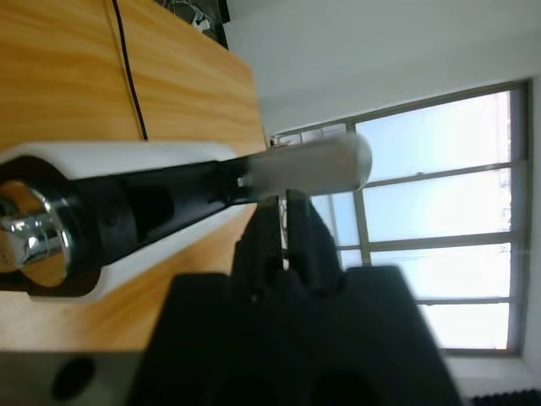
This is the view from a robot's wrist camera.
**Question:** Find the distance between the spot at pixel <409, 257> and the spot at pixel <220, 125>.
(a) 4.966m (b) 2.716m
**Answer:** b

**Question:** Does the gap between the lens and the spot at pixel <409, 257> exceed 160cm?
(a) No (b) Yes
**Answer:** b

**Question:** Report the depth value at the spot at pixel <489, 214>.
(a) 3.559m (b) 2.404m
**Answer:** b

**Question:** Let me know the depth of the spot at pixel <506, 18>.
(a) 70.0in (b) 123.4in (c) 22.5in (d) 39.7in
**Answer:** a

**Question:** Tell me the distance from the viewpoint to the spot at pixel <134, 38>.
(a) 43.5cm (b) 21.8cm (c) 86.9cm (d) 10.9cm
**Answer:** a

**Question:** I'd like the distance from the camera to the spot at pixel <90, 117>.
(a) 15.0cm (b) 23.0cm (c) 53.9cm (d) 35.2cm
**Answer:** d

